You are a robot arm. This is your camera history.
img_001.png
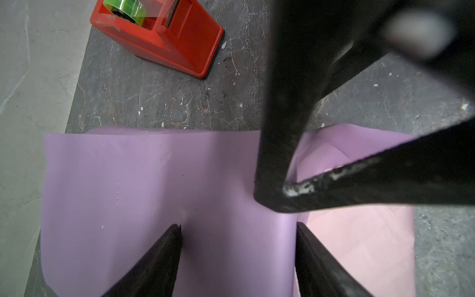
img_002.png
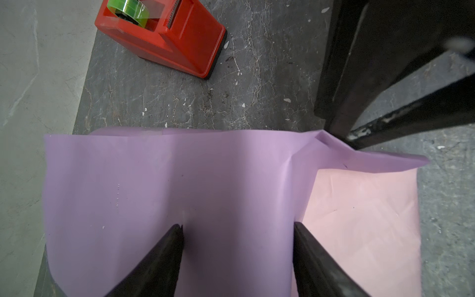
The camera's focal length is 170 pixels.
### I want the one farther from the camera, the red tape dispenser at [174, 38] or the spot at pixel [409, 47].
red tape dispenser at [174, 38]

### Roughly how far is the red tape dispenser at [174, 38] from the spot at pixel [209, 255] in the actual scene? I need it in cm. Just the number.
16.5

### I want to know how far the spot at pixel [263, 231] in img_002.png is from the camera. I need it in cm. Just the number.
7.4

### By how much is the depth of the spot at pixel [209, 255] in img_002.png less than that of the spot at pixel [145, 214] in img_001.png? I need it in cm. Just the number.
2.1

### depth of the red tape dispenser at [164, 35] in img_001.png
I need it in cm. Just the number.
15.1

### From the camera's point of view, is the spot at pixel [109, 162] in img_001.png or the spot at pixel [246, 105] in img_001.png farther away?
spot at pixel [246, 105] in img_001.png

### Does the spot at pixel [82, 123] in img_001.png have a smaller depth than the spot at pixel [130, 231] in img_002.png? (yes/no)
No.

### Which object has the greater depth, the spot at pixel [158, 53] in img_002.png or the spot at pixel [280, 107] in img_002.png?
spot at pixel [158, 53] in img_002.png

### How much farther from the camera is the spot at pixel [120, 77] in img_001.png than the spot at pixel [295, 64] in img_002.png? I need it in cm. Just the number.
11.9

